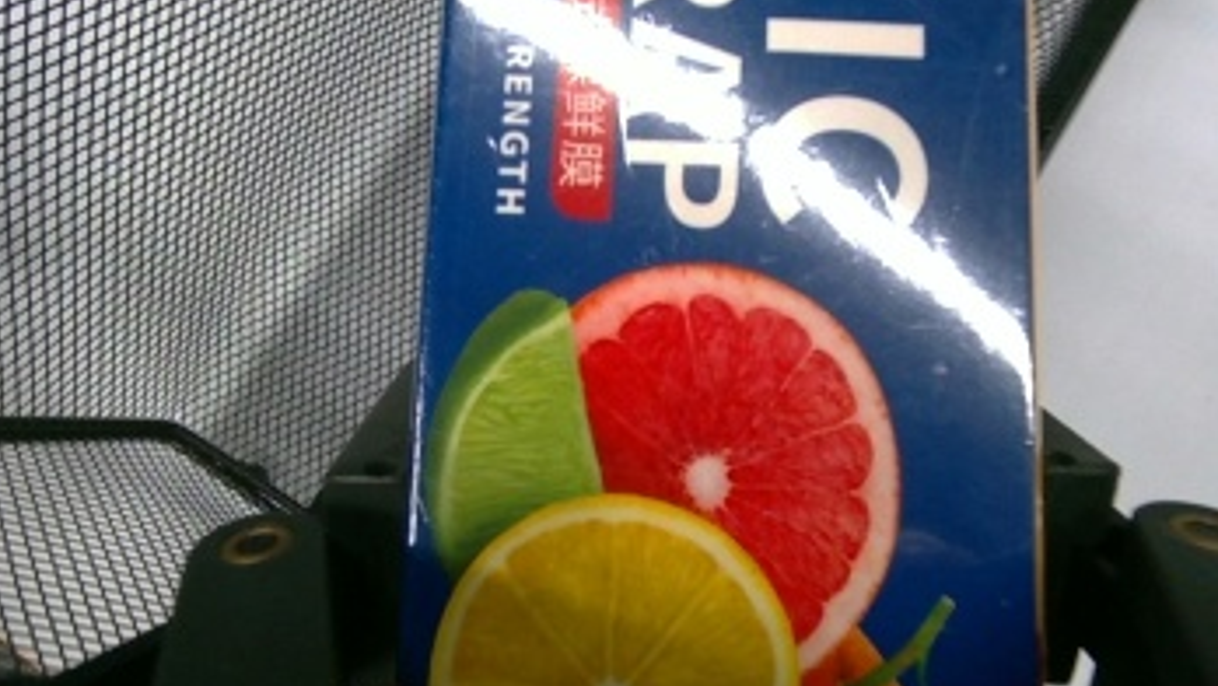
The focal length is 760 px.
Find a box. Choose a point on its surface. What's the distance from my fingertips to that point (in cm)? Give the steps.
Where the fingertips would meet: pixel (681, 397), depth ≈ 11.2 cm
Box: pixel (722, 554), depth ≈ 6.7 cm
Ahead = object depth - fingertip depth = 6.7 - 11.2 = -4.5 cm
Right of the fingertips ≈ 0.0 cm
Down from the fingertips ≈ 1.0 cm
Total distance = √(ahead² + right² + down²) = √((-4.5)² + 0.0² + 1.0²) = 4.6 cm
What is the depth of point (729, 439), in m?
0.069
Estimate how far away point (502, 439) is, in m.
0.069
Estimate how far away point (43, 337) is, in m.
0.247
